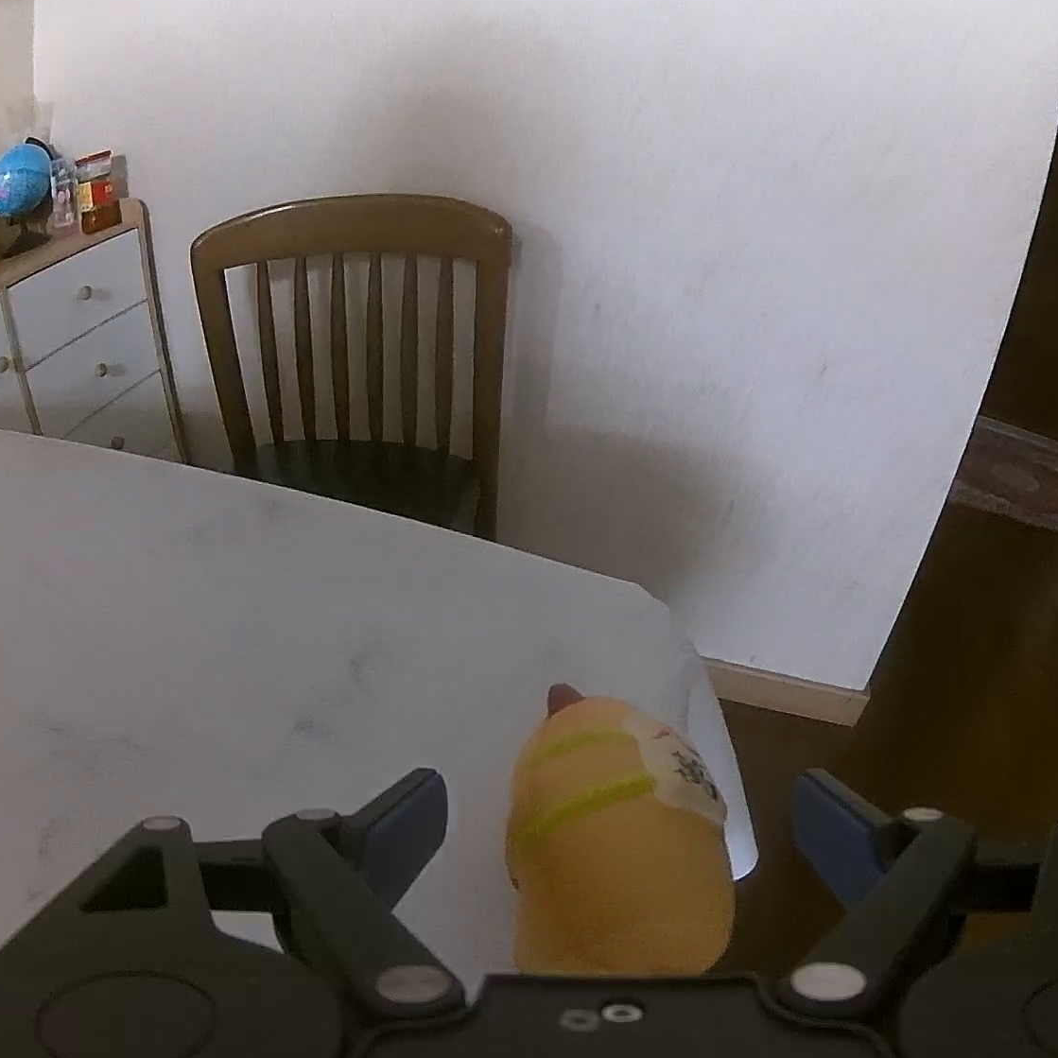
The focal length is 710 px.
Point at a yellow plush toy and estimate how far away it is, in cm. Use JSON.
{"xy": [621, 851], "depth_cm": 12.5}
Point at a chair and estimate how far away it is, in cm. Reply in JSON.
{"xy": [356, 350], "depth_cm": 87.5}
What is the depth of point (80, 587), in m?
0.226
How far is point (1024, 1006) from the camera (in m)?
0.048
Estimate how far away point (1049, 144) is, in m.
0.549
